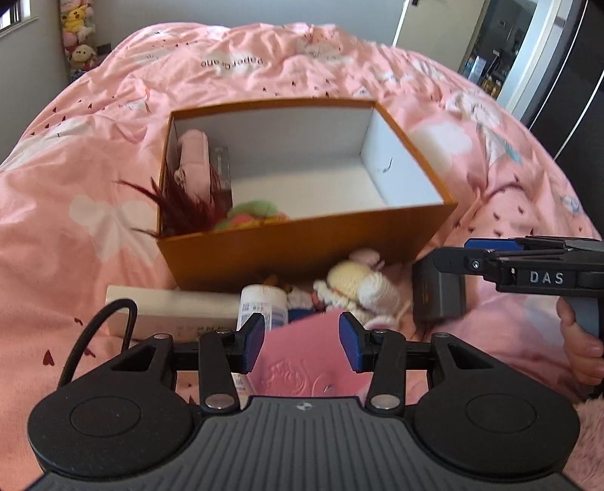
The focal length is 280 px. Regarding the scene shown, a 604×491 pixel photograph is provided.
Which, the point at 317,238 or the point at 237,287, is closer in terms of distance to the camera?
the point at 317,238

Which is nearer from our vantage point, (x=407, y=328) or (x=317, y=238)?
(x=317, y=238)

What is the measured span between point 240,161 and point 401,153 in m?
0.24

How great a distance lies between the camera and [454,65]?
1898mm

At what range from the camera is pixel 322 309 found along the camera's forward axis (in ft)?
0.88

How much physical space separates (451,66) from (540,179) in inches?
94.57

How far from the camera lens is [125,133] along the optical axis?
39.1cm

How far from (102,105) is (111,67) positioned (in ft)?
0.82

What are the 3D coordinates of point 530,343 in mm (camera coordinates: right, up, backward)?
(212, -85, -189)

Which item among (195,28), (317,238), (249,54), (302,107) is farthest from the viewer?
(195,28)

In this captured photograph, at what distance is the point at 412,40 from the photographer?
169.1cm

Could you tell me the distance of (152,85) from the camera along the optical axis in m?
0.52

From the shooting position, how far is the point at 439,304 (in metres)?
0.26

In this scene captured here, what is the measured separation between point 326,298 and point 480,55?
17.392ft

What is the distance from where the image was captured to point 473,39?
5.450ft

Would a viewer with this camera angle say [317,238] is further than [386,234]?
No

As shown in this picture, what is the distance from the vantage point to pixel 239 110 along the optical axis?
0.34 meters

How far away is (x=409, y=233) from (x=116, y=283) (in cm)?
32.4

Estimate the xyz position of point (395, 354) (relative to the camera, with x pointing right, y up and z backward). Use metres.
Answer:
(0.030, -0.033, -0.084)

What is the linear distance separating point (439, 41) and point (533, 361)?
2.61 meters

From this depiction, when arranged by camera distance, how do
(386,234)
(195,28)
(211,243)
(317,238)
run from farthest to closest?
(195,28)
(386,234)
(317,238)
(211,243)

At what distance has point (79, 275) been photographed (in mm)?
219

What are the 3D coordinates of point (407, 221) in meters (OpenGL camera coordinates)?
(0.106, 0.032, -0.272)
